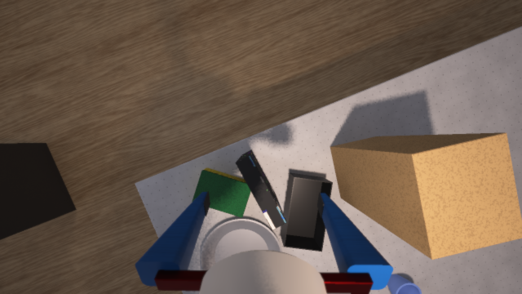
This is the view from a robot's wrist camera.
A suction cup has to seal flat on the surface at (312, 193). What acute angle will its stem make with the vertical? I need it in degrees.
0°.
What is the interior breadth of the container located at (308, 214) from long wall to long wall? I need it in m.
0.068 meters.
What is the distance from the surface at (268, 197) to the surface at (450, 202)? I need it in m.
0.193 meters.
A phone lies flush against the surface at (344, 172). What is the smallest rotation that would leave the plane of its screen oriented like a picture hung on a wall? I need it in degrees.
0°.
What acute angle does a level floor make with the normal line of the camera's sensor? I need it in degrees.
87°.
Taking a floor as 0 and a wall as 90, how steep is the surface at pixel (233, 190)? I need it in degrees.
0°.
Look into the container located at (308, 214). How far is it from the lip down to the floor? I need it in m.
0.051 meters.
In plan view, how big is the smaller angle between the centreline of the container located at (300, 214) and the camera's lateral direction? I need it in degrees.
82°.
